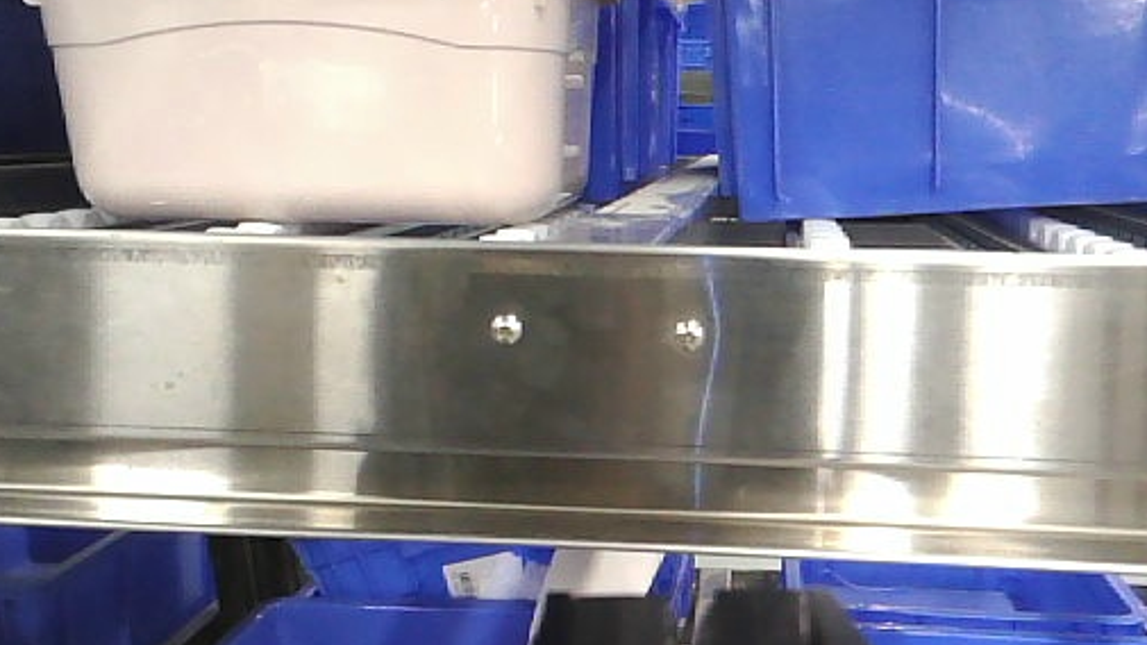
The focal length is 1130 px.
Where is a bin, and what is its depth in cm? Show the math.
Position in the image: (325, 71)
Endpoints: (57, 74), (591, 74)
Size in the image = 591 - 57 = 534 px
Actual size ≈ 28.3 cm
Distance = focal length · actual size / size in the image = 1130 · 28.3 / 534 = 59.9 cm
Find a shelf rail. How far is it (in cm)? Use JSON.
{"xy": [677, 378], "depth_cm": 35.4}
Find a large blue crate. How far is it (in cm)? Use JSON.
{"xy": [1064, 60], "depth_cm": 67.0}
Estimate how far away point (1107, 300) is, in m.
0.334
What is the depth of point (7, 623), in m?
1.013
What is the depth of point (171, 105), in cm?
60.6
